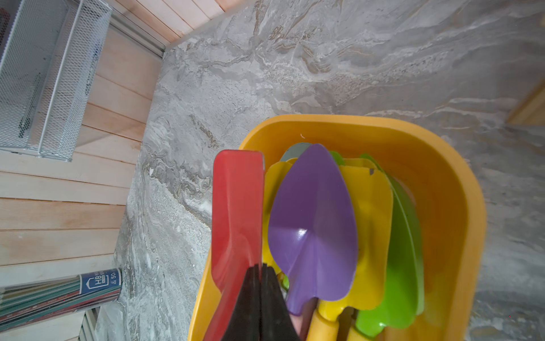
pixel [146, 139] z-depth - 49.1 centimetres
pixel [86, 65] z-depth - 40.1 centimetres
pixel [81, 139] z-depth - 48.6 centimetres
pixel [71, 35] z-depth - 36.2 centimetres
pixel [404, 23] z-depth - 17.6 centimetres
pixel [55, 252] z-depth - 47.3 centimetres
